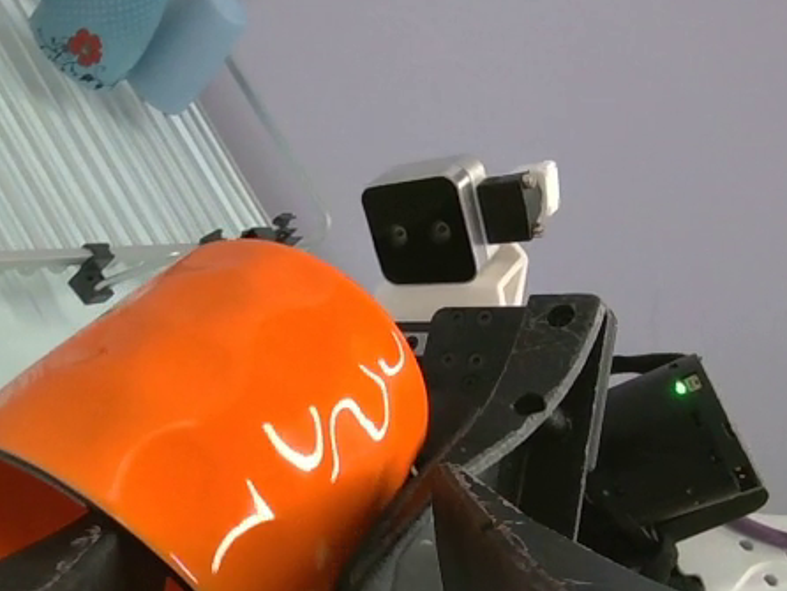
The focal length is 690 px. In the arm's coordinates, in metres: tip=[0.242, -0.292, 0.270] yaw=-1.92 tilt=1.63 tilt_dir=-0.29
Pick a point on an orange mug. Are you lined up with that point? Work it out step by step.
Orange mug: pixel (239, 411)
Where the gripper would land if it went straight down: (301, 480)
Gap right in the picture ≈ -0.028 m
Gap up in the picture ≈ -0.006 m, ignoring height (the point only appears above the landing spot because of the viewpoint)
Picture right, in the arm's axes = (cos(yaw), sin(yaw)) = (cos(-1.92), sin(-1.92)) = (-0.342, -0.940)
Picture up, in the arm's axes = (-sin(yaw), cos(yaw)) = (0.940, -0.342)
Move = gap right × picture right + gap up × picture up = -0.028 × (-0.342, -0.940) + (-0.006) × (0.940, -0.342) = (0.004, 0.028) m
Target = tip + move = (0.242, -0.292) + (0.004, 0.028) = (0.246, -0.264) m
Distance to move = √(0.004² + 0.028²) = 0.028 m
Lined up (within 0.02 m)? 0.028 ≥ 0.02, so no
